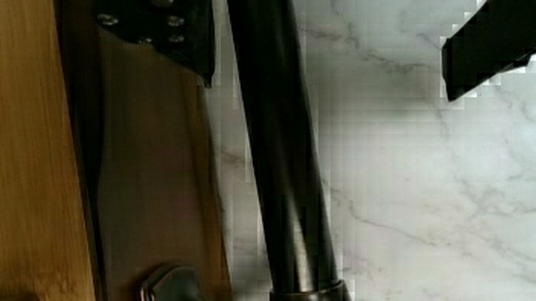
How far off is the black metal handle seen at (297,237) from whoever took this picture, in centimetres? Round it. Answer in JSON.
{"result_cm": 15}
